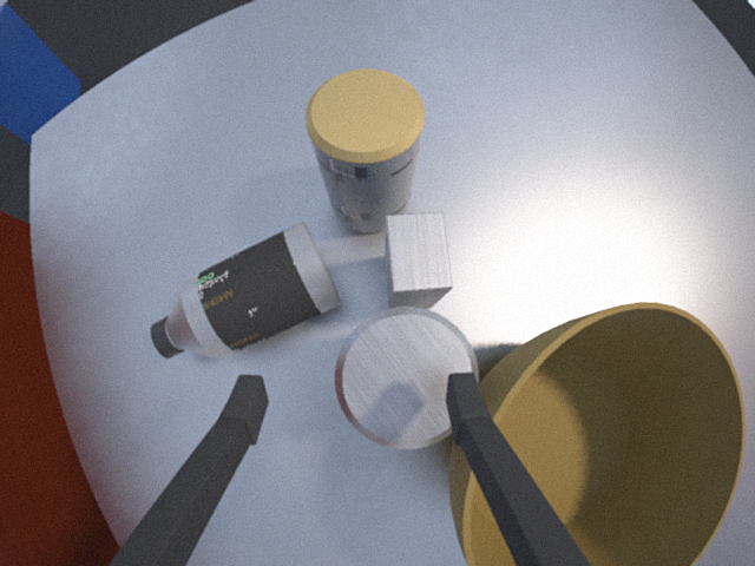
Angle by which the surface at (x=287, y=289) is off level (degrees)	27
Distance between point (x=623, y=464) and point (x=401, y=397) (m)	0.247
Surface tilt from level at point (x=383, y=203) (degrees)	90
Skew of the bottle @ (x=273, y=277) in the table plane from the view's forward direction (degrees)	68
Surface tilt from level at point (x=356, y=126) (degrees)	0
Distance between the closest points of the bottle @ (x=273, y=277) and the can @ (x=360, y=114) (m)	0.025
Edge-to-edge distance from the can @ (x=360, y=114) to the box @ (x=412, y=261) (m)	0.020
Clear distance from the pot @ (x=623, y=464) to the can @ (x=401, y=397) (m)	0.010
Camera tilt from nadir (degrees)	11
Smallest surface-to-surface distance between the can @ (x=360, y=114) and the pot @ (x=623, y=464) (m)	0.120
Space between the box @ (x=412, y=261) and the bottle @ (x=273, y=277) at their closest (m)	0.033
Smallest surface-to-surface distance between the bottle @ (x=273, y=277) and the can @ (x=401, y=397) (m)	0.027
